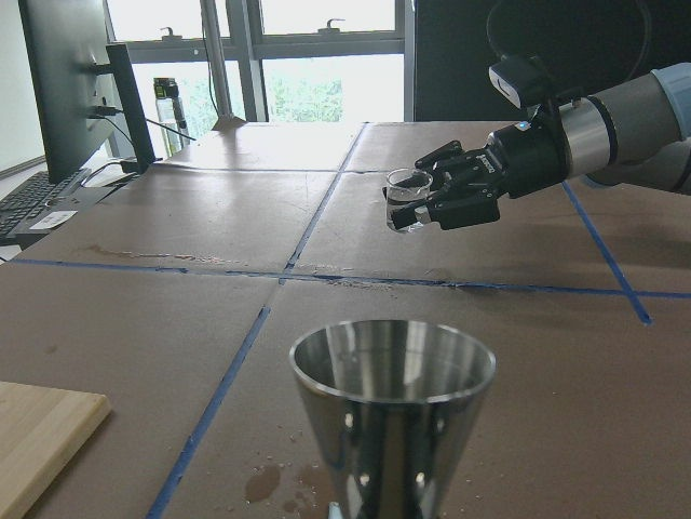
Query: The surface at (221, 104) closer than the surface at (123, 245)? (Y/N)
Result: N
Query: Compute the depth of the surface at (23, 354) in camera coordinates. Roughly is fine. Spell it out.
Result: fifty-one centimetres
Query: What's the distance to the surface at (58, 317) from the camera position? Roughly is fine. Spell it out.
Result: fifty-seven centimetres
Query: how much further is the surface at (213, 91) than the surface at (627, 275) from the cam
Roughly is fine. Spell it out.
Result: seventy-nine centimetres
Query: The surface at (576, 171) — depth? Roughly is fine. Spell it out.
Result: forty-nine centimetres
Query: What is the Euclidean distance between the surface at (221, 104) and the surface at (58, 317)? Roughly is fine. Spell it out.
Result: eighty-six centimetres
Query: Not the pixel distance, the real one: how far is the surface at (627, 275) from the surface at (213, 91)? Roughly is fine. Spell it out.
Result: one hundred sixteen centimetres
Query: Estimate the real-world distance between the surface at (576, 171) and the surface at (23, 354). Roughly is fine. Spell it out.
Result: fifty-eight centimetres
